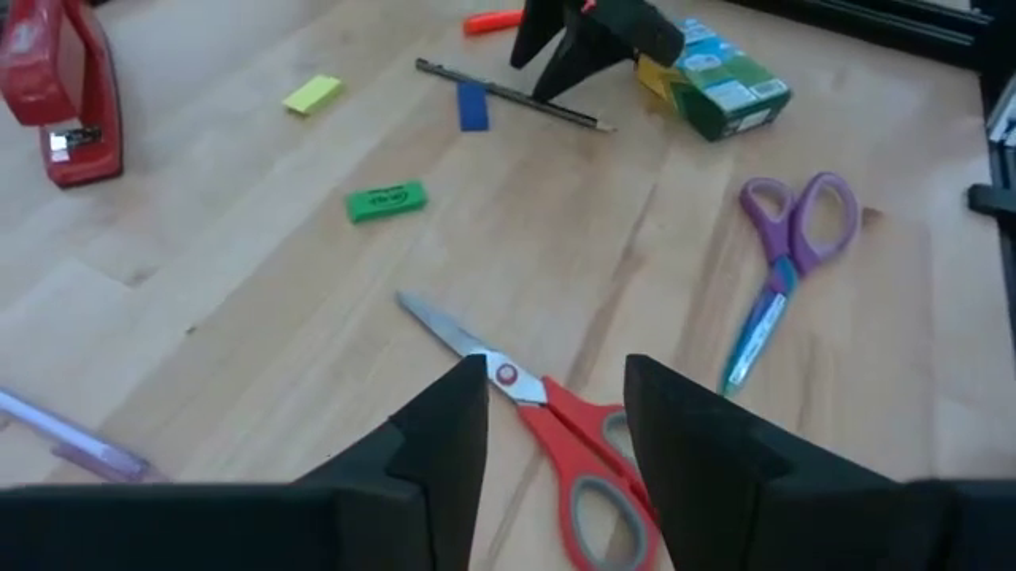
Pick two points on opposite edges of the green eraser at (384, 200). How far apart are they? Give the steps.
True size ≈ 4.8 cm
Opposite edges: (348, 209), (424, 192)
Size in pixels = √((424 − 348)² + (209 − 192)²) = 78 px
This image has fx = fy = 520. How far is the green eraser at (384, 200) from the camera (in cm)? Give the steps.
Distance = focal length × true size ÷ size in pixels = 520 × 4.8 ÷ 78 = 32.0 cm
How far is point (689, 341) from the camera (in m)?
0.29
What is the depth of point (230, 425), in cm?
24.3
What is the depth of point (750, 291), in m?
0.31
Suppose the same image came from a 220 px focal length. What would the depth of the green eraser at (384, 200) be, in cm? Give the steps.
Distance = focal length × true size ÷ size in pixels = 220 × 4.8 ÷ 78 = 13.5 cm
